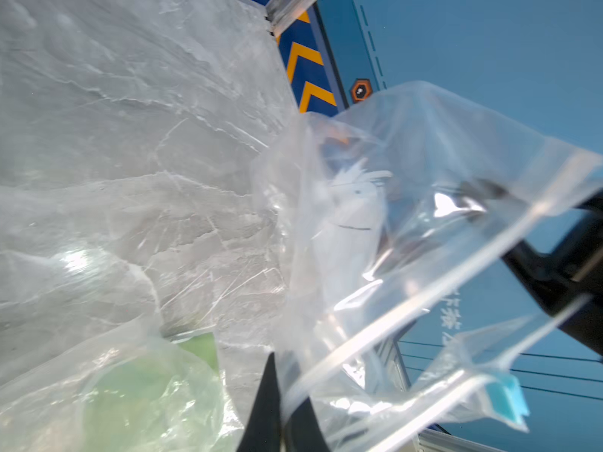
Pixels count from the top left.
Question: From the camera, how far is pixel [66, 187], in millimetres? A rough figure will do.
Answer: 207

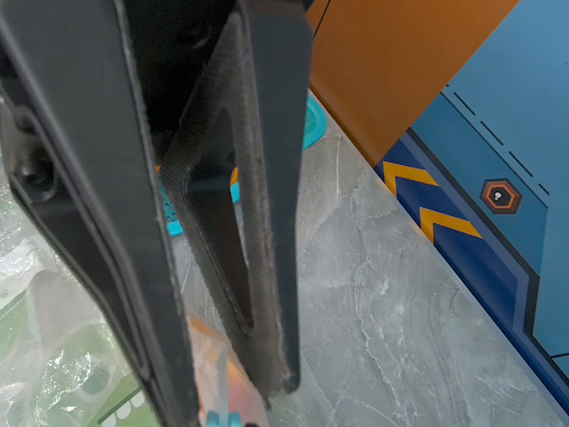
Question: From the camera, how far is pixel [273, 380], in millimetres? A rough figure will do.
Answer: 88

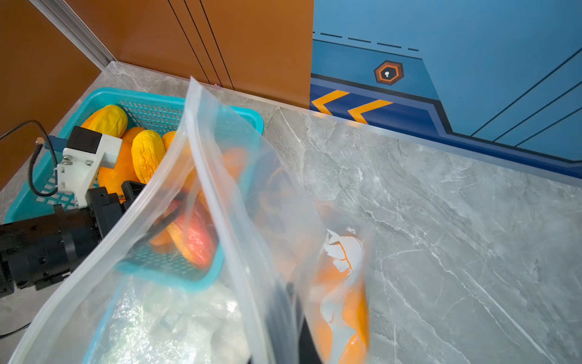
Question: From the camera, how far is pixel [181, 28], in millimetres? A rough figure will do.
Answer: 419

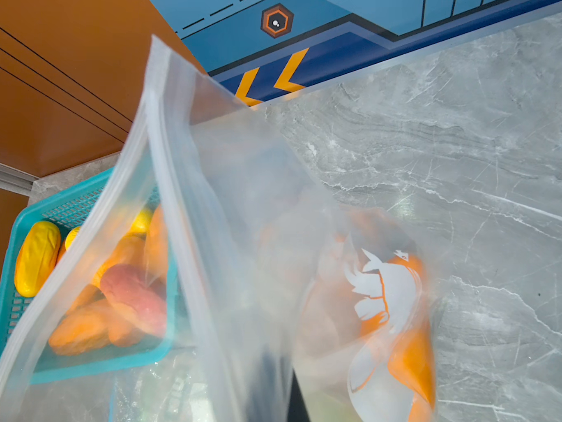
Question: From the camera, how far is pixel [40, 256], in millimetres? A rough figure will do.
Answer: 450

